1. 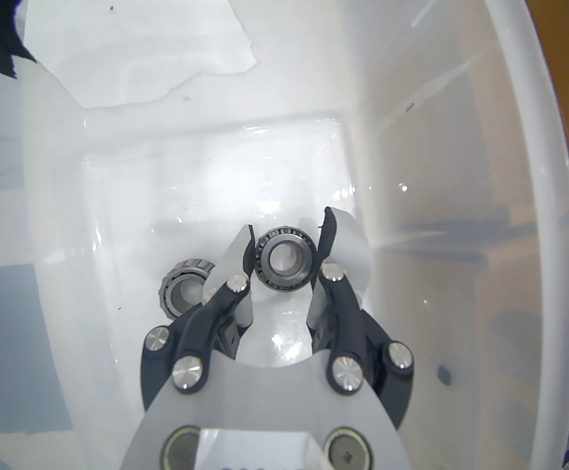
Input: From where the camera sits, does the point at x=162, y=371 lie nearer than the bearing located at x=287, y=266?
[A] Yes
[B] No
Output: [A]
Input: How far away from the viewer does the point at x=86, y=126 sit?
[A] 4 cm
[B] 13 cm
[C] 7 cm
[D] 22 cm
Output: [B]
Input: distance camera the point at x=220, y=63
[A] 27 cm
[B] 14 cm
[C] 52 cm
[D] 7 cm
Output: [B]
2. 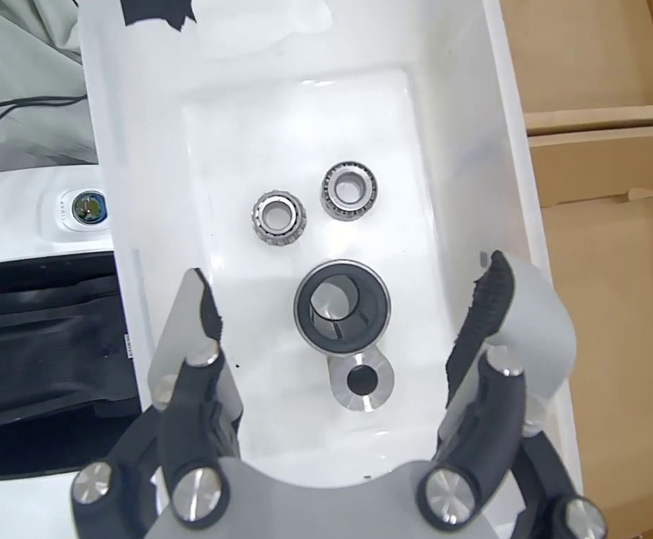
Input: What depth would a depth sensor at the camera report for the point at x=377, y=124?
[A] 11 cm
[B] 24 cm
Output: [B]
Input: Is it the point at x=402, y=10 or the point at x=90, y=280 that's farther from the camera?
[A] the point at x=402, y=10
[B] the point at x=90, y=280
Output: [B]
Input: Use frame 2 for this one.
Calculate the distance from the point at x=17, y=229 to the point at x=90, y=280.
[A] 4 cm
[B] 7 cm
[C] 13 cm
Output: [C]
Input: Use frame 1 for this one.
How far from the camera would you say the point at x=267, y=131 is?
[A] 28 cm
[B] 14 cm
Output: [B]
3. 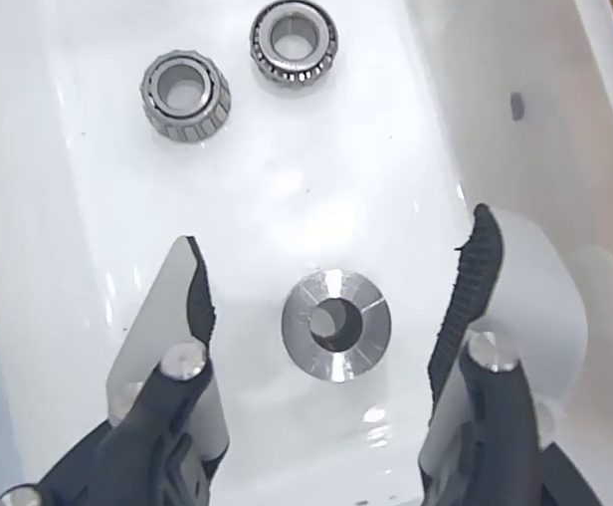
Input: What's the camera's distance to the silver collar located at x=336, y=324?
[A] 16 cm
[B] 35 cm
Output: [A]
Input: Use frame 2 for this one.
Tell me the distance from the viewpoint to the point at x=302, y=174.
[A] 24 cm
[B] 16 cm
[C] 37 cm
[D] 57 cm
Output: [A]
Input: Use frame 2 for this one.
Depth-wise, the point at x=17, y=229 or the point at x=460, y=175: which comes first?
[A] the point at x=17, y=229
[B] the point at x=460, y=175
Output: [B]
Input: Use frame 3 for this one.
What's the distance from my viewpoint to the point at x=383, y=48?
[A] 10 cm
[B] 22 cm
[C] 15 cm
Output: [B]
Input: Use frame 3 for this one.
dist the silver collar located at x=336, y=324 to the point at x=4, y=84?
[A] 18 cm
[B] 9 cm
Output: [A]
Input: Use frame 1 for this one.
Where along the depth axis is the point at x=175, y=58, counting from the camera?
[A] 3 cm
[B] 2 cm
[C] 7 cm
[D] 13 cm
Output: [D]
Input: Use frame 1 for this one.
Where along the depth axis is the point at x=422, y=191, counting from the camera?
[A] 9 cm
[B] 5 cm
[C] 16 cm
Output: [A]
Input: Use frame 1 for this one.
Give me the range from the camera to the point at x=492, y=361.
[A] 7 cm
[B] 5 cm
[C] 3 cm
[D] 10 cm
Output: [A]
